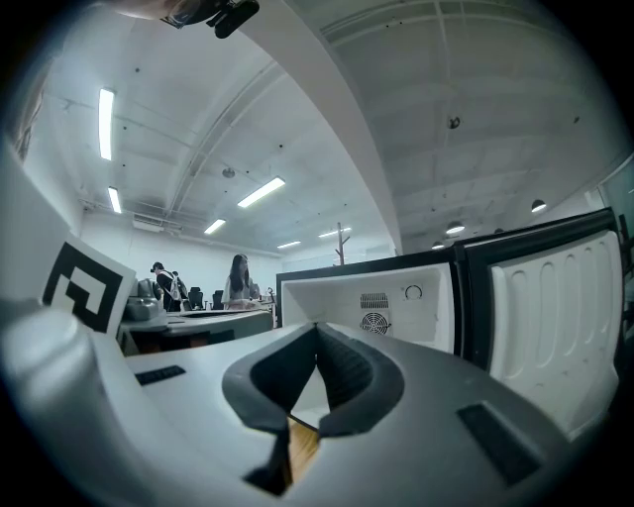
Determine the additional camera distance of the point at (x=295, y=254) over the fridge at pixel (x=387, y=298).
5.72 metres.
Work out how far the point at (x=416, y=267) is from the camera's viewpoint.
0.21 metres.
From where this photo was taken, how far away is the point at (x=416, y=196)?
3.78 metres.
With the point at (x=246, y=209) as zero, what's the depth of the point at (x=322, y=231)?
1.44 metres.
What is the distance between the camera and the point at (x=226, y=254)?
5.19 metres.
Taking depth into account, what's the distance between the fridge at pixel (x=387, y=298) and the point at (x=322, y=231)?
5.44 metres.
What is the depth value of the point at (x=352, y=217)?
5.26 metres.
